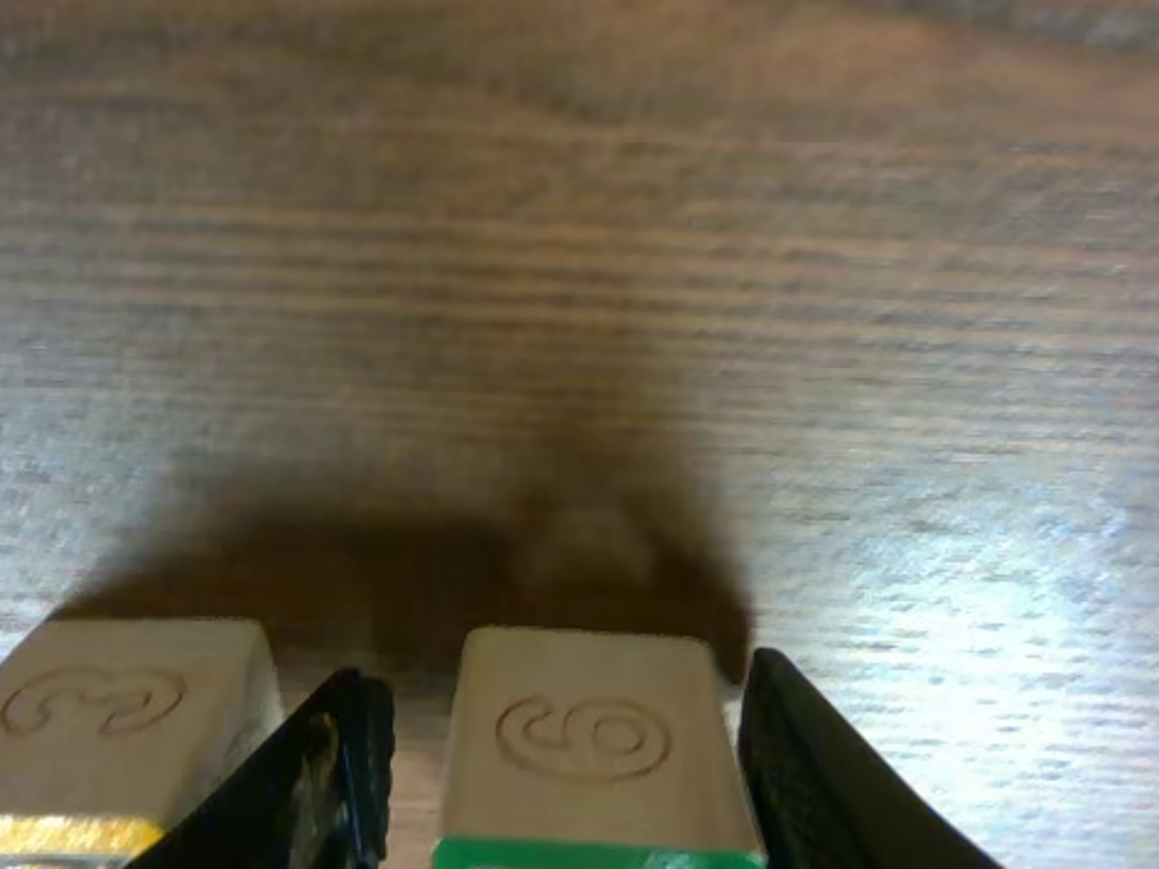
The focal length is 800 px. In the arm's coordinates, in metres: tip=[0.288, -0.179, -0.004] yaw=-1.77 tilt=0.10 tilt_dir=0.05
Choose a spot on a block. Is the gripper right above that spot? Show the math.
Block: at (593, 784)
Going straight down, the gripper lands at: (531, 675)
Offset right in the picture ≈ 0.007 m
Offset up in the picture ≈ 0.006 m, ignoring height (the point only appears below the landing spot because of the viewpoint)
Picture right, in the arm's axes = (cos(yaw), sin(yaw)) = (cos(-1.77), sin(-1.77)) = (-0.198, -0.980)
Picture up, in the arm's axes = (-sin(yaw), cos(yaw)) = (0.980, -0.198)
Move = offset right × picture right + offset up × picture up = 0.007 × (-0.198, -0.980) + 0.006 × (0.980, -0.198) = (0.004, -0.008) m
New position = tip + move = (0.288, -0.179) + (0.004, -0.008) = (0.292, -0.187) m
Distance to move = √(0.004² + (-0.008)²) = 0.009 m
Lined up (within 0.02 m)? 0.009 < 0.02, so yes
